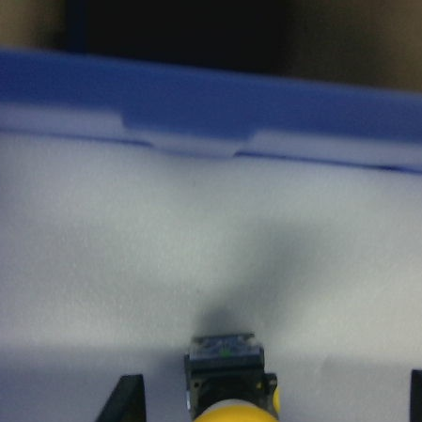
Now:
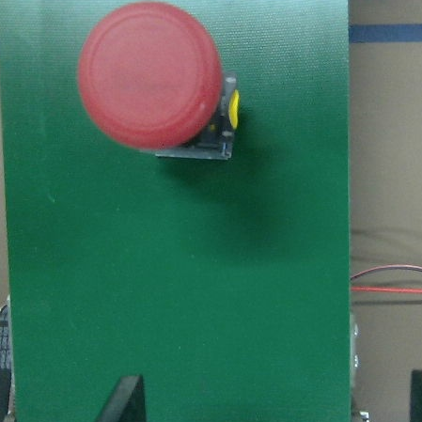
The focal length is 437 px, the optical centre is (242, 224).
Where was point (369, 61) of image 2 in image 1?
out of view
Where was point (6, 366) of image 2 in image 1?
out of view
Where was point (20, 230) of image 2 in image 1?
out of view
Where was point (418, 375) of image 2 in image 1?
on the gripper
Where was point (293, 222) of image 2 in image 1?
out of view
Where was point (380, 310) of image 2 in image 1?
out of view
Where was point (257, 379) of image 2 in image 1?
out of view
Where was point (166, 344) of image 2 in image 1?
out of view
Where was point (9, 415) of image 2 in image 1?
out of view
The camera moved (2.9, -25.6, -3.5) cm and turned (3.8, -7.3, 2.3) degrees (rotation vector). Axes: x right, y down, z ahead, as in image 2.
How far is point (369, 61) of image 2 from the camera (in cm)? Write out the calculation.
In image 1: out of view, so can't triangulate
Depth ≈ 25.0 cm
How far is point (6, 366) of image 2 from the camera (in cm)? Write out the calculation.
In image 1: out of view, so can't triangulate
Depth ≈ 21.7 cm
